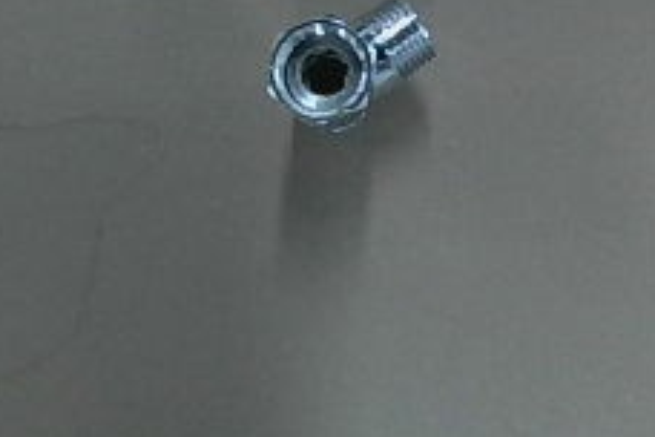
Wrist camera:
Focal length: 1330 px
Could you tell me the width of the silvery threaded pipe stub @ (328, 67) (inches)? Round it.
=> approx. 1 in
